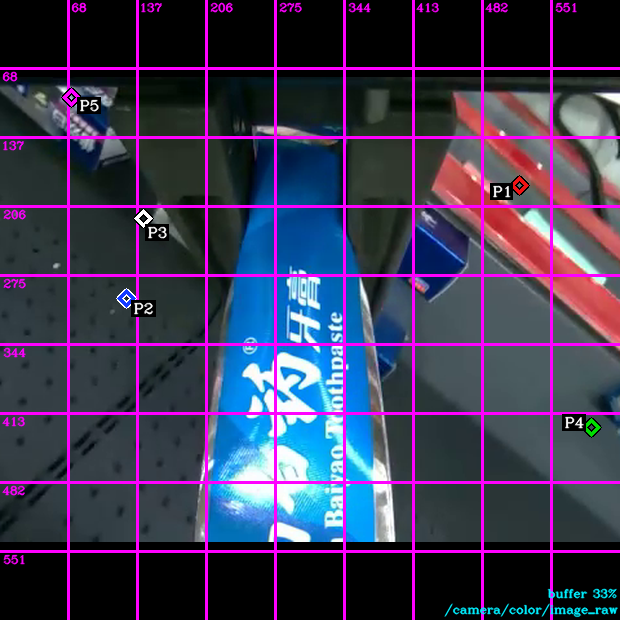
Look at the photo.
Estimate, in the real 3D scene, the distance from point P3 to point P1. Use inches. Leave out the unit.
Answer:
21.2
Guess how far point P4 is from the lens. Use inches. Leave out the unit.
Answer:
14.2
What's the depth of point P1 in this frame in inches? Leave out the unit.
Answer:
25.4
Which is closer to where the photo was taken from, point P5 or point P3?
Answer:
point P5
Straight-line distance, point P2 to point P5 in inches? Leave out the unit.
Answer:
8.1
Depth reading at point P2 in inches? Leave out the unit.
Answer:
18.5
